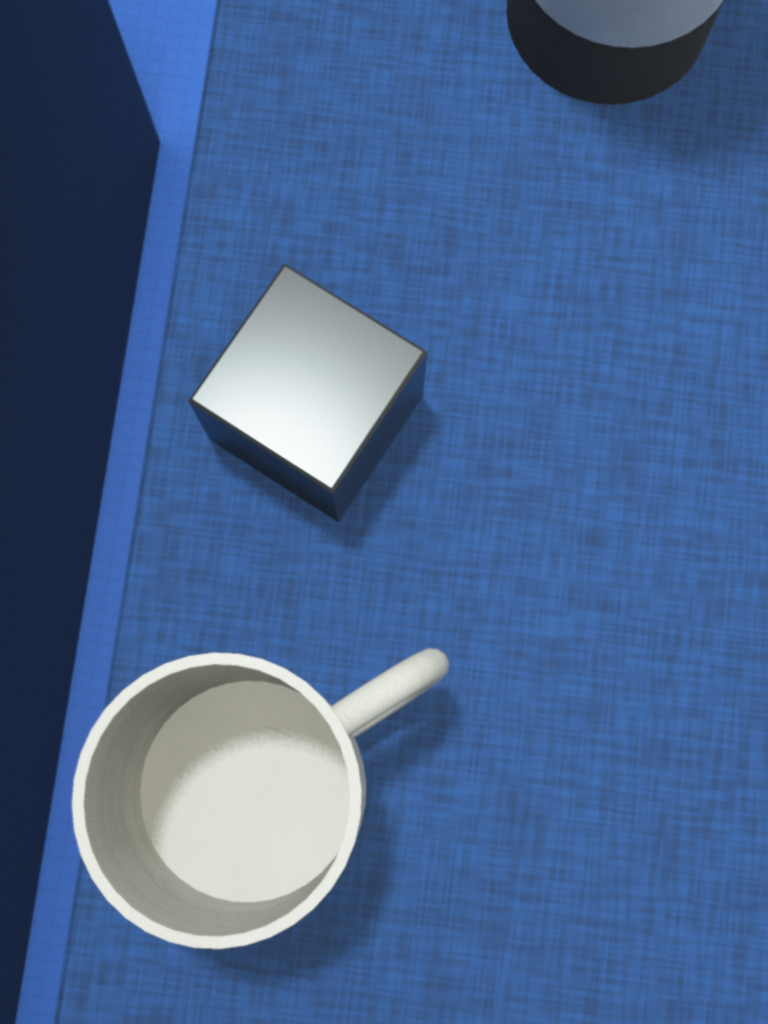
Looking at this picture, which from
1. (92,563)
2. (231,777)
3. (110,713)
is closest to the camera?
(110,713)

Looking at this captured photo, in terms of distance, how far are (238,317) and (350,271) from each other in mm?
43

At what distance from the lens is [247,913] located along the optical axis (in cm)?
39.5

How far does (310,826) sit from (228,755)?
36 mm

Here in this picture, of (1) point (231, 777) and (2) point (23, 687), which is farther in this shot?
(2) point (23, 687)

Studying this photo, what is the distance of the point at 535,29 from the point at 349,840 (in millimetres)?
286

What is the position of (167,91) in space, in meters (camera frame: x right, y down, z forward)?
(-0.247, -0.481, 1.504)

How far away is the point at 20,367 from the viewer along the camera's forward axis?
1.084m

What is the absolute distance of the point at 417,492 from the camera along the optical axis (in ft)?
1.500

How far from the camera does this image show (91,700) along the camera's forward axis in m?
1.379

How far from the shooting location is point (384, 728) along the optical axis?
44.2 centimetres

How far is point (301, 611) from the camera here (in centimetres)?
45.0

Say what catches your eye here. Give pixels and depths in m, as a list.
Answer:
- mug (228,793): 0.435 m

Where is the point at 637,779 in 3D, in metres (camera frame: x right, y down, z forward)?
(0.085, 0.089, 0.439)

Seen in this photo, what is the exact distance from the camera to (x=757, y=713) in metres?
0.443

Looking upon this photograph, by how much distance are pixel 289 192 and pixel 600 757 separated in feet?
0.748

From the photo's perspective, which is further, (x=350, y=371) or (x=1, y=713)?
(x=1, y=713)

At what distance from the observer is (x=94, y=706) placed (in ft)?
4.520
